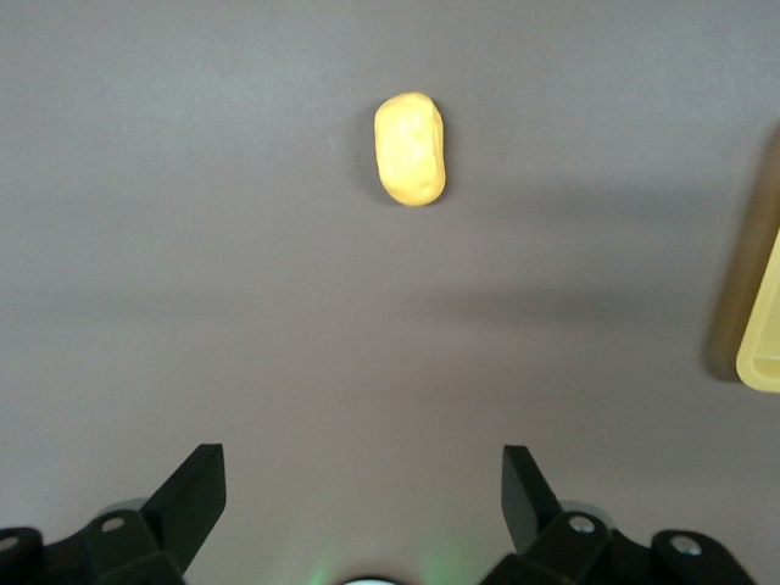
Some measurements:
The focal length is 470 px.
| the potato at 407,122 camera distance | 14.6 in |
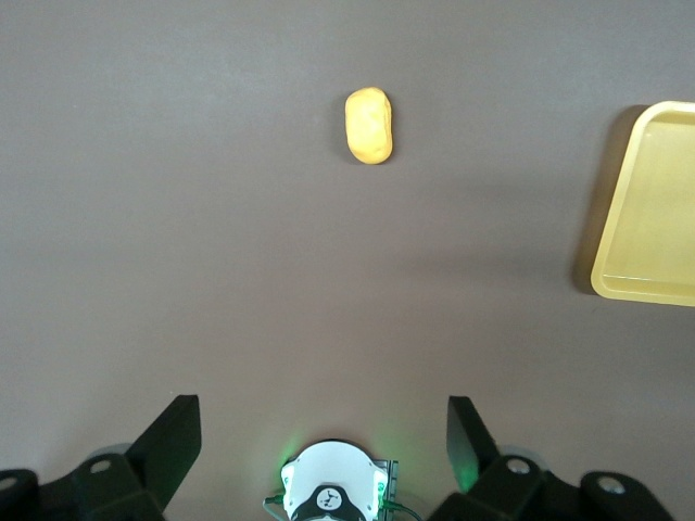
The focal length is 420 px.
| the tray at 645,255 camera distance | 22.6 in |
